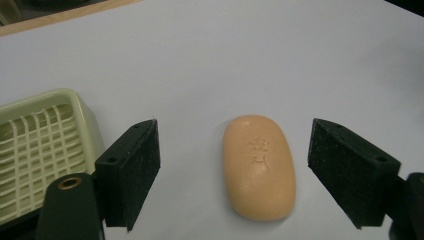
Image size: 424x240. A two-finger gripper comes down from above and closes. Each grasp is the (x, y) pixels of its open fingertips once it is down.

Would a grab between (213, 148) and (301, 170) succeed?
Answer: Yes

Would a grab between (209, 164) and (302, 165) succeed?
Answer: Yes

